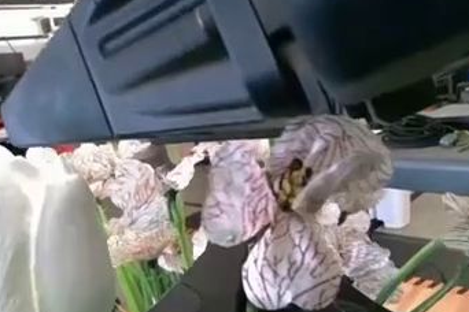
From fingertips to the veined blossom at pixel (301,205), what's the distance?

31mm

